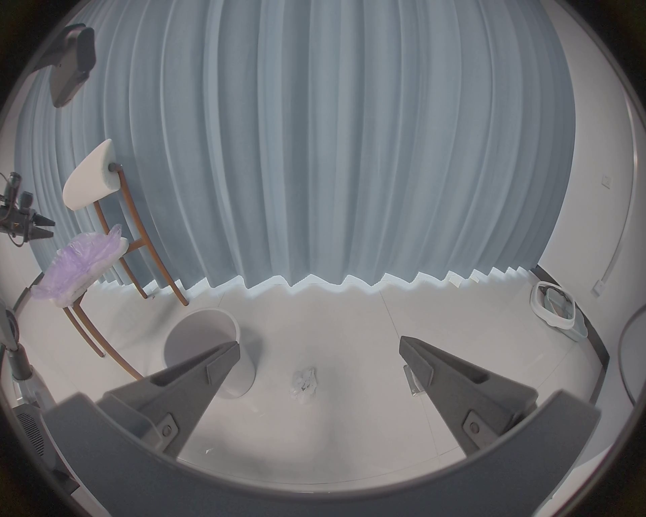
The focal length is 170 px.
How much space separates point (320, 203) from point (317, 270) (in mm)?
312

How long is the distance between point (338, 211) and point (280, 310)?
0.448 m

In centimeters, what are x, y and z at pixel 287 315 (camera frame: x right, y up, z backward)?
(-14.0, -22.0, -66.8)

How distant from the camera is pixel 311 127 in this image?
496 millimetres

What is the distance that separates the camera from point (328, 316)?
2.161 feet

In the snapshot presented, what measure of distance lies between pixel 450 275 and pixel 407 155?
2.124 feet

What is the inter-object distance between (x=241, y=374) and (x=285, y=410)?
0.162 m

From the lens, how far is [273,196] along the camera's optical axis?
61.1 centimetres

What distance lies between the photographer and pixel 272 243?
0.745m

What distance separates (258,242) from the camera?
71.5 cm

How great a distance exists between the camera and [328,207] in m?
0.627

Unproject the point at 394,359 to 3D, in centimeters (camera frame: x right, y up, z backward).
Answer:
(23.7, -32.7, -50.1)

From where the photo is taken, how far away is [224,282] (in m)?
0.815

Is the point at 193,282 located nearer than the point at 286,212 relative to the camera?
No

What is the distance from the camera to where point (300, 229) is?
2.233 feet

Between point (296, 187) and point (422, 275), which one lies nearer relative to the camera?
point (296, 187)

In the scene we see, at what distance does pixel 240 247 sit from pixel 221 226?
0.147m

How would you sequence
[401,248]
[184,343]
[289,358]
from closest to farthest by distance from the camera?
[184,343]
[289,358]
[401,248]

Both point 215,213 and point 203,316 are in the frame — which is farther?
point 215,213

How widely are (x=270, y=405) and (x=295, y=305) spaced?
0.386m

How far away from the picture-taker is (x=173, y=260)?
662 mm

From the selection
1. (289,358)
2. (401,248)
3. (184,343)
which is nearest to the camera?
(184,343)

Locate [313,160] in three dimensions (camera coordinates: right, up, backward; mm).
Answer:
(-30, 344, -554)
